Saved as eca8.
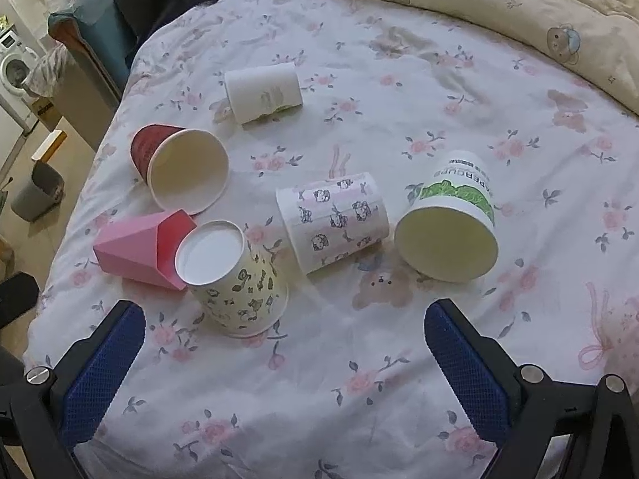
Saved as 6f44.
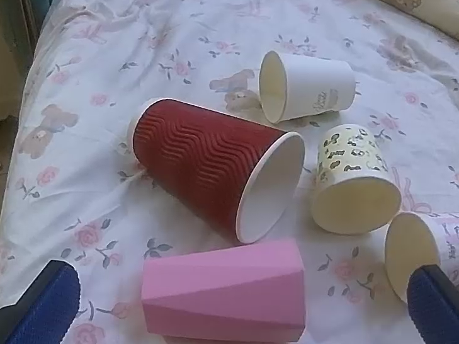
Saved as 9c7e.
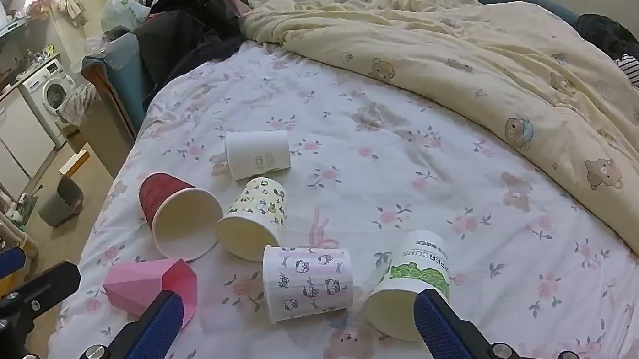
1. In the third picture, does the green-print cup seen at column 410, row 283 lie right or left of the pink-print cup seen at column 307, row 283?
right
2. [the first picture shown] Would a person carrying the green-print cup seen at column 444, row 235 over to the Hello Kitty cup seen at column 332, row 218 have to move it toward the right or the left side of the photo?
left
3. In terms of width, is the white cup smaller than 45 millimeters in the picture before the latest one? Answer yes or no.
no
